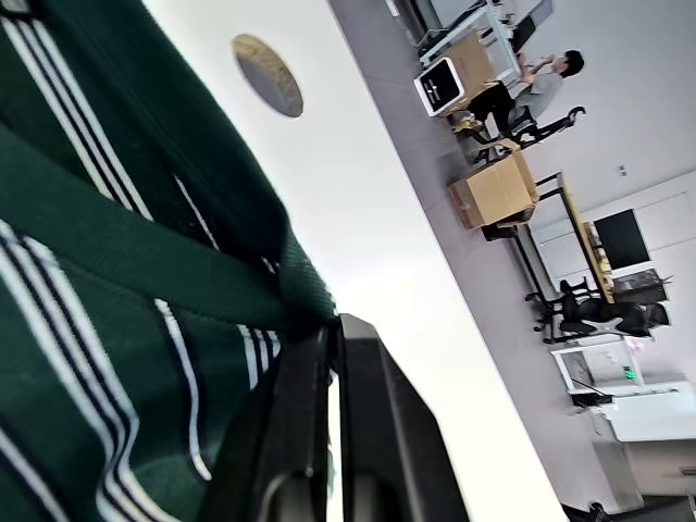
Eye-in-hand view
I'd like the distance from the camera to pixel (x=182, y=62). Approximately 4.4 in.
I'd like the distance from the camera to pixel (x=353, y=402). Approximately 2.5 in.
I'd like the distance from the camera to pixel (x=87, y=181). Approximately 4.3 in.
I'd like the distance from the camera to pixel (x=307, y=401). Approximately 2.5 in.
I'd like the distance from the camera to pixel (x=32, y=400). Approximately 3.6 in.
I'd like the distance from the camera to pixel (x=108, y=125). Approximately 4.6 in.
